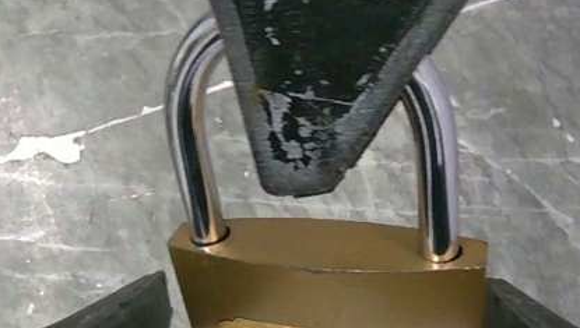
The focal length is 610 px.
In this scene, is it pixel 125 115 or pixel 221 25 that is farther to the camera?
pixel 125 115

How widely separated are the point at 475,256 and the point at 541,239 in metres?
0.206

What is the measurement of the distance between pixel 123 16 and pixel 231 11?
0.747ft

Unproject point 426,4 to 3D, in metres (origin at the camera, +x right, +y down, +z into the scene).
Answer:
(0.019, -0.022, 0.084)

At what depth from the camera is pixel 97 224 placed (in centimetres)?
29.2

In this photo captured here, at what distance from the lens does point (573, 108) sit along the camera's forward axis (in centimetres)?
30.2

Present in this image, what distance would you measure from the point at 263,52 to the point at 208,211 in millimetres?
43

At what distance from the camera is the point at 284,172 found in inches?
4.03

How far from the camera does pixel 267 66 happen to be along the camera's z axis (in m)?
0.092

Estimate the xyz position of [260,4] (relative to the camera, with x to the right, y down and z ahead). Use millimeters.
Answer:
(-4, -22, 88)

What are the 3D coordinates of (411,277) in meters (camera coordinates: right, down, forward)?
(0.023, 0.021, 0.112)

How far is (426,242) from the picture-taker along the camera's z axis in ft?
0.365

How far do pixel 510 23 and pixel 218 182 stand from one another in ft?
0.547

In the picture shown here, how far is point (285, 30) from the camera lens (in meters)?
0.089

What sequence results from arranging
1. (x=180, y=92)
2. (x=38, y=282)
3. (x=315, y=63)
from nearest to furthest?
(x=315, y=63), (x=180, y=92), (x=38, y=282)

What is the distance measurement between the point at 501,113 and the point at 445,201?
0.212m

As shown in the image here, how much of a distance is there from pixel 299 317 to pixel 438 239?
0.033m

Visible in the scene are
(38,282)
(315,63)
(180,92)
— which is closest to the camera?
(315,63)

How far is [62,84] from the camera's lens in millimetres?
297

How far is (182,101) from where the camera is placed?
112mm

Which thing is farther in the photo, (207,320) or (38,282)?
(38,282)

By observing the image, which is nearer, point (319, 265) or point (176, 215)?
point (319, 265)

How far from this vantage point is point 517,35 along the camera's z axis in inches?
11.98
